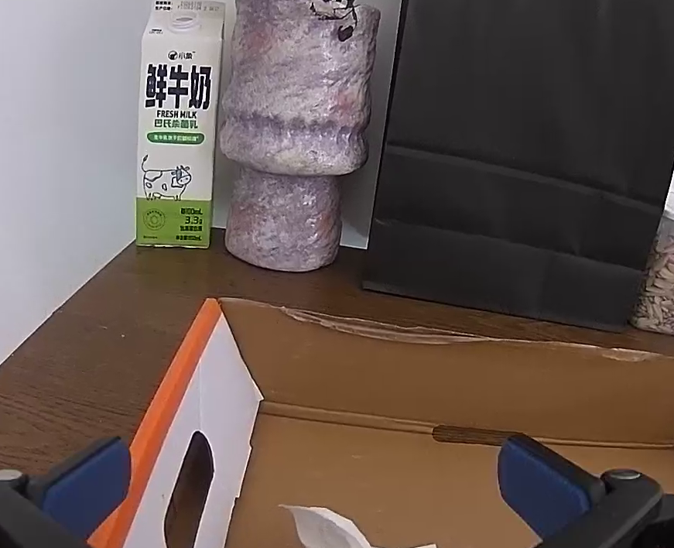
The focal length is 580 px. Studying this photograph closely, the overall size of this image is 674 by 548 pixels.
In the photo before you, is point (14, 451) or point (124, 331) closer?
point (14, 451)

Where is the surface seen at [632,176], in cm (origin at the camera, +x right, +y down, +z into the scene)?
(25.0, -8.4, 44.0)

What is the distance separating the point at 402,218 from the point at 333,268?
0.090m

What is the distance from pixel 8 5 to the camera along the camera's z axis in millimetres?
543

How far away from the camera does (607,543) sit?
0.232ft

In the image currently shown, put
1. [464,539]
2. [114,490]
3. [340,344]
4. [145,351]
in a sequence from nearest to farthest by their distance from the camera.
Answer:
1. [114,490]
2. [464,539]
3. [340,344]
4. [145,351]

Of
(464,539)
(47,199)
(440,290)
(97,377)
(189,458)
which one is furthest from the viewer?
(47,199)

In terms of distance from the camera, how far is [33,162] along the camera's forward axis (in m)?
0.617

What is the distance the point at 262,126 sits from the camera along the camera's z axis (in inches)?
17.98

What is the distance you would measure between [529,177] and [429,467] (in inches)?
10.48

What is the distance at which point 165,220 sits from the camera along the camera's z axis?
0.522 metres

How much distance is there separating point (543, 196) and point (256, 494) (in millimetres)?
337

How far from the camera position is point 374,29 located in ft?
1.500

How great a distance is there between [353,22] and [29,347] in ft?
1.112

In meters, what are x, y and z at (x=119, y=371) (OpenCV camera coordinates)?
(-0.139, 0.062, 0.349)

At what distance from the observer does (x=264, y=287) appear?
0.492 m

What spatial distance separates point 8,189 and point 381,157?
18.69 inches

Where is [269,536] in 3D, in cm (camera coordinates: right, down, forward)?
(-3.0, 11.9, 24.3)

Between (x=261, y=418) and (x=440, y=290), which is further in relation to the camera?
(x=440, y=290)

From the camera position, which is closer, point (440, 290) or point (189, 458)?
point (189, 458)

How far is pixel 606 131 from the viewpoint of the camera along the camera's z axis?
1.424ft

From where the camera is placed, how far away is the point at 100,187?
2.037 feet

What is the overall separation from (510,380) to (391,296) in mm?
202
